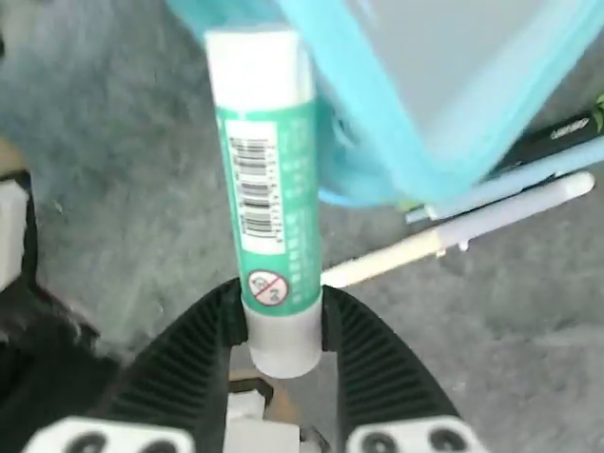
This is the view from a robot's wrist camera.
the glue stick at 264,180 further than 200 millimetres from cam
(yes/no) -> No.
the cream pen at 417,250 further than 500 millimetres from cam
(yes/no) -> No.
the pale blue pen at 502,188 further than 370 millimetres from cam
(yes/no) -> No.
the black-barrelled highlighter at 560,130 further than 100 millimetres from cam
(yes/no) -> Yes.
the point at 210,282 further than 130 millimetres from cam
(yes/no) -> Yes.
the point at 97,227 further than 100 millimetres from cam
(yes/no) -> Yes.
